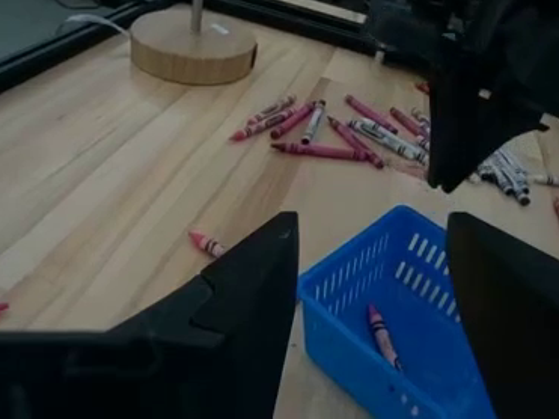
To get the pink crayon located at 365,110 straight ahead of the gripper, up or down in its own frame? Down.
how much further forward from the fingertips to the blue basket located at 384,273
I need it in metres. About 0.191 m.
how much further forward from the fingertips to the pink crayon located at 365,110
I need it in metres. About 0.439 m.
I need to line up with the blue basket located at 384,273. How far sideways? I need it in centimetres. 2.3 cm right.
